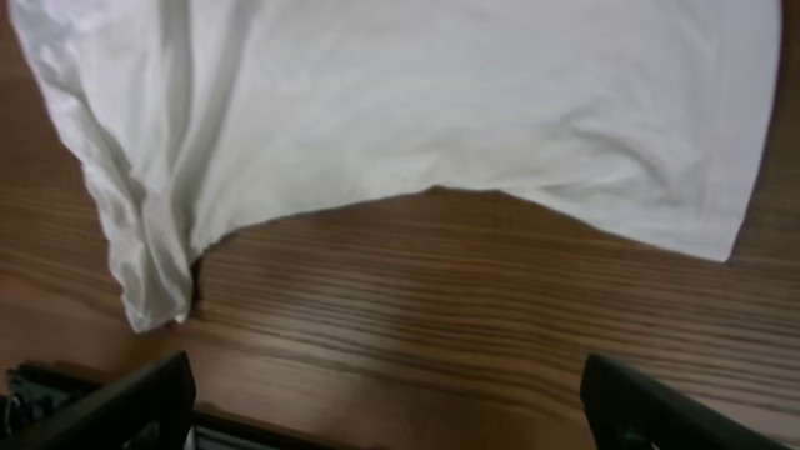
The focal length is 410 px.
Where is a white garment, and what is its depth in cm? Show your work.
Position in the image: (248, 113)
Opposite edges: (84, 165), (758, 165)
Size in pixels = 758 - 84 = 674 px
Actual size ≈ 54.9 cm
Depth = focal length * actual size / size in pixels = 410 * 54.9 / 674 = 33.4 cm
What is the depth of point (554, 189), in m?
0.29
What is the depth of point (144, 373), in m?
0.08
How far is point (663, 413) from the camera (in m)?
0.07
